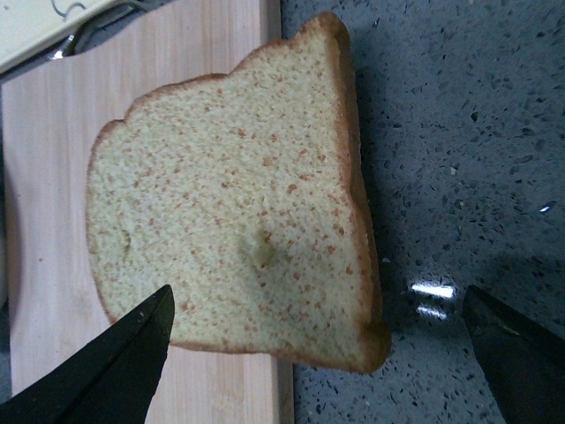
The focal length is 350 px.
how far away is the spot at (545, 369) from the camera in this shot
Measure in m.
I'd estimate 0.074 m.
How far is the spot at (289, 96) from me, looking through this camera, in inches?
Roughly 4.6 in.
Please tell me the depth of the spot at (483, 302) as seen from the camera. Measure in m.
Maybe 0.093 m.
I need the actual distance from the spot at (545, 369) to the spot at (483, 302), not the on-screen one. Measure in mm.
Approximately 22 mm.
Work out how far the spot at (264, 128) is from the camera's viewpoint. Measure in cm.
Depth: 12.1 cm.
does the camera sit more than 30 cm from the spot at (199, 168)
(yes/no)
no
